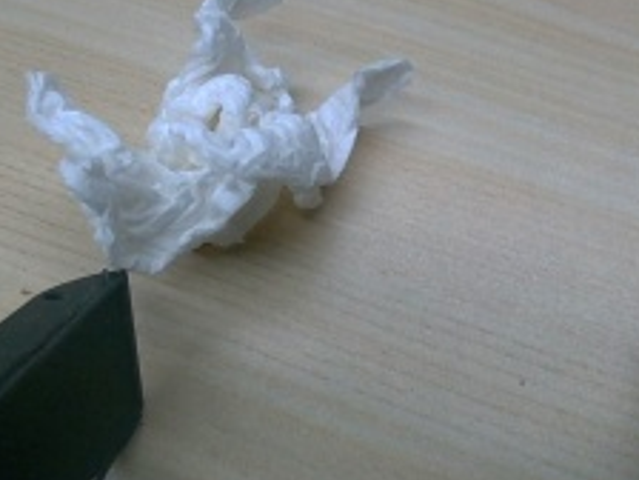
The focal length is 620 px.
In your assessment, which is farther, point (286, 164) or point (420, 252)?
point (420, 252)

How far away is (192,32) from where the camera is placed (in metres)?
0.141

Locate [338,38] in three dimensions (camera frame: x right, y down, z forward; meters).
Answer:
(0.004, -0.044, 0.137)

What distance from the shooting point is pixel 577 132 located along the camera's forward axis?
0.397 ft

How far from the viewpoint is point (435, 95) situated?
0.419ft

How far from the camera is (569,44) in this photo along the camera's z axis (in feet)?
0.434

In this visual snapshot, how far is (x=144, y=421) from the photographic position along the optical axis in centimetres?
10.0

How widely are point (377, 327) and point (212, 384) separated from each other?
29mm

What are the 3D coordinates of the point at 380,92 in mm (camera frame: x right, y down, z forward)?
(12, -29, 124)

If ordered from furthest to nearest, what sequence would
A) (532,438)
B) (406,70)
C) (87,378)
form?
(406,70) > (532,438) > (87,378)

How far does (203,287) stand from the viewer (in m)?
0.111

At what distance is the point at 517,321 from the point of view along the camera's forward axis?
103mm

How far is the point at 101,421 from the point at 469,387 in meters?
0.055

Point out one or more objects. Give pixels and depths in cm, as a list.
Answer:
- tissue (212, 152): 8.6 cm

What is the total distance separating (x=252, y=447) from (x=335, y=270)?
0.033 metres

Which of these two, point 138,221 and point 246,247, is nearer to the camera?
point 138,221

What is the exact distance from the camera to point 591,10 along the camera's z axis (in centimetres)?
13.7

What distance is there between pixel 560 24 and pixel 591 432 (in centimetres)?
9.0
